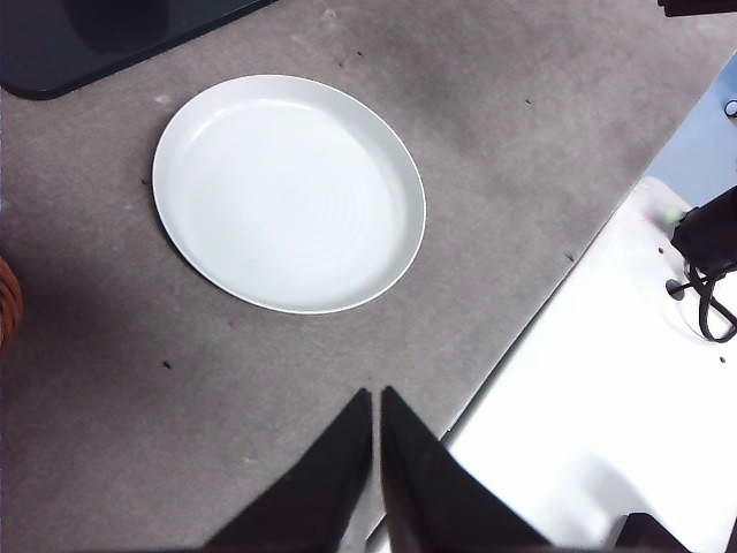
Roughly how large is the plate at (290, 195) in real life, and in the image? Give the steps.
Real span ≈ 18.7 cm
Opposite edges: (154, 194), (423, 194)
Span in the image = 423 - 154 = 269 px
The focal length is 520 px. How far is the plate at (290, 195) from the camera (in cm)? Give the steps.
Distance from the camera = focal length · real span / span in the image = 520 · 18.7 / 269 = 36.1 cm
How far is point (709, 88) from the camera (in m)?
0.615
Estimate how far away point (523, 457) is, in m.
0.356
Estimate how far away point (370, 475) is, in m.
0.112
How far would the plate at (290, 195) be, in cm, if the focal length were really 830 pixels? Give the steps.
Distance from the camera = focal length · real span / span in the image = 830 · 18.7 / 269 = 57.7 cm
